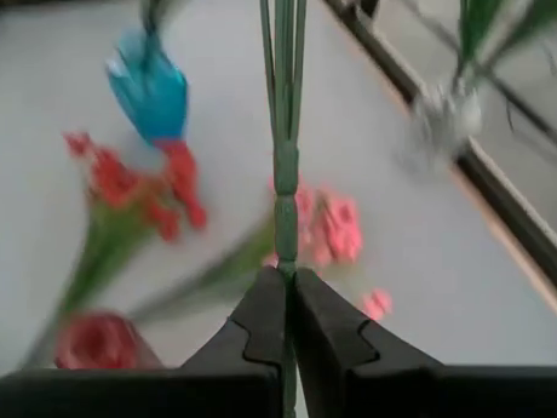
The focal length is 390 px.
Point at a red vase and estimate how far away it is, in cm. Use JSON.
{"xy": [103, 344], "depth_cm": 23.3}
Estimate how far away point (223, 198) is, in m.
0.44
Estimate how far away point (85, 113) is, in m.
0.51
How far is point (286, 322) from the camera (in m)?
0.07
